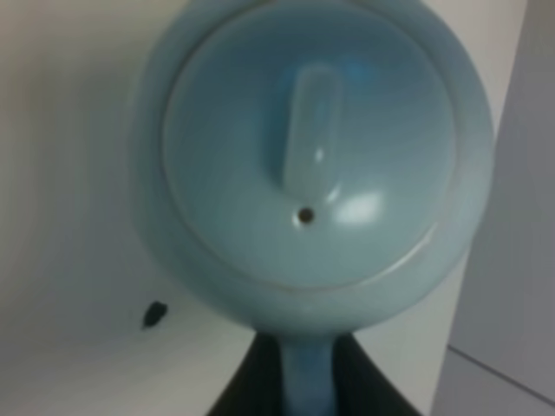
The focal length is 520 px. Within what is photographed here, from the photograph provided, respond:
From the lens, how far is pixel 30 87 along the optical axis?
0.15m

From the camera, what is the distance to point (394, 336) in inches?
12.15

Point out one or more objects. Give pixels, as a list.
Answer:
- blue porcelain teapot [200, 287]
- lid [373, 130]

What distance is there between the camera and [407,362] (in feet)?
1.07

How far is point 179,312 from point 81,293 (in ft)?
0.14

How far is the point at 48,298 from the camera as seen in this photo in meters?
0.17

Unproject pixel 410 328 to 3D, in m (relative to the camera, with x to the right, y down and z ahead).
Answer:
(0.081, 0.071, 0.317)

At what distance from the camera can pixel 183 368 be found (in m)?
0.22

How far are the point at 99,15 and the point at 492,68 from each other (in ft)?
0.71

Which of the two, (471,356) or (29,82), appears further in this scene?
(471,356)

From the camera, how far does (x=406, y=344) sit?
1.050ft

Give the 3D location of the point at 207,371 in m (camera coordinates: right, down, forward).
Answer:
(-0.030, 0.069, 0.228)

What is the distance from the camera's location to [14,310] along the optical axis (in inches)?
6.69

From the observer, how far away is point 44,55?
0.15 m

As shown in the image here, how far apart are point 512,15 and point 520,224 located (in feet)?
0.59

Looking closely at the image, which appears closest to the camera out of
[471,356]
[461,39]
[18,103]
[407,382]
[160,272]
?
[18,103]

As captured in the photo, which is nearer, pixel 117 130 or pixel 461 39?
pixel 117 130

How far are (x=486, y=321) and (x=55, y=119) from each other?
388 millimetres
